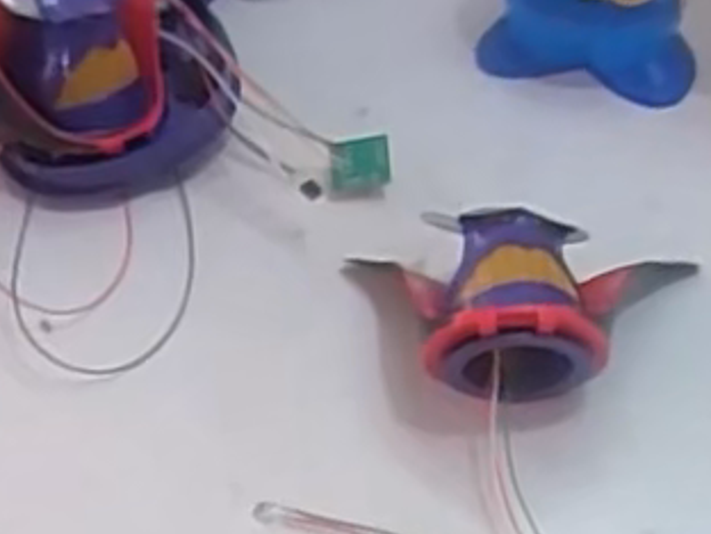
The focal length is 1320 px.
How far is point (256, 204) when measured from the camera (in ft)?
1.77

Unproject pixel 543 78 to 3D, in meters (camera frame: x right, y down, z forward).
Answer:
(0.083, -0.083, 0.577)

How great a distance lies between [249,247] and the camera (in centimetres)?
52.8

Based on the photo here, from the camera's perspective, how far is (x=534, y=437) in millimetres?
443

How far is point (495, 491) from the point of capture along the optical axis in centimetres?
43.3

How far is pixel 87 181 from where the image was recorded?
0.54 m

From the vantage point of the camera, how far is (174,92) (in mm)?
557

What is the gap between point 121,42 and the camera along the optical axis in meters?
0.53

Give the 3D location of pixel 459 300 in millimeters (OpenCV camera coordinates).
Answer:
(35, 11, 447)

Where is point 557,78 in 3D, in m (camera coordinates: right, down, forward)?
(0.089, -0.083, 0.577)

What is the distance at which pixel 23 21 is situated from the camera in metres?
0.50

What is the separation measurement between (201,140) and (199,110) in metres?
0.01

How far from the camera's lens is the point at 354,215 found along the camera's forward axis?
20.80 inches

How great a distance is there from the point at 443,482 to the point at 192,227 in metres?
0.16
